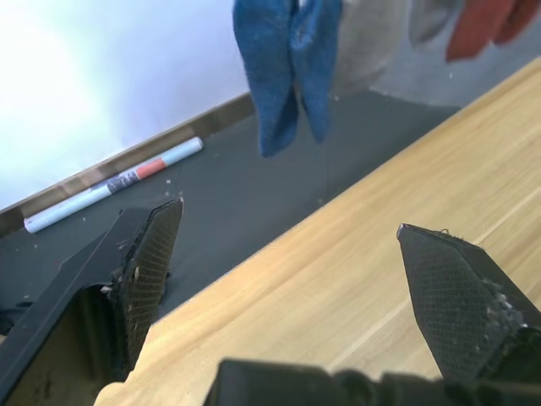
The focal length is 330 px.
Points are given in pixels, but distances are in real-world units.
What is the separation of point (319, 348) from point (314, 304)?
31mm

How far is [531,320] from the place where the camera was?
0.060m

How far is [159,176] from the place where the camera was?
118.0 centimetres

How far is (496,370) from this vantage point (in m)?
0.064

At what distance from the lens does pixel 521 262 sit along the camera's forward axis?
0.250 meters

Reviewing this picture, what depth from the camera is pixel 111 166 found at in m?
1.120

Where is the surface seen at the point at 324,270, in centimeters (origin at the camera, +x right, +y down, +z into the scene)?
(4.5, 5.4, 26.9)

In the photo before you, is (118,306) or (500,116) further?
(500,116)

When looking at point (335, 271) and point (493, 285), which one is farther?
point (335, 271)

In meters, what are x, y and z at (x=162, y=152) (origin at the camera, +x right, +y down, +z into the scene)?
(-0.380, -0.180, 1.192)

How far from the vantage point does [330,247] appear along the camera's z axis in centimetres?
27.8

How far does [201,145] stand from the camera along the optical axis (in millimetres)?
1208

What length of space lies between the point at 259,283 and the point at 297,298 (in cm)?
3.3

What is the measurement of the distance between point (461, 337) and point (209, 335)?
217 millimetres

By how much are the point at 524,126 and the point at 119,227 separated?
366 millimetres

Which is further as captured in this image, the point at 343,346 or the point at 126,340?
the point at 343,346

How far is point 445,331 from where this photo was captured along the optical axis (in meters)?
0.080

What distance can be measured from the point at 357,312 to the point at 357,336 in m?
0.017

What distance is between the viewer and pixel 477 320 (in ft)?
0.226

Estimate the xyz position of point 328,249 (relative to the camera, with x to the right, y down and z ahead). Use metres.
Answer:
(0.050, 0.038, 0.278)
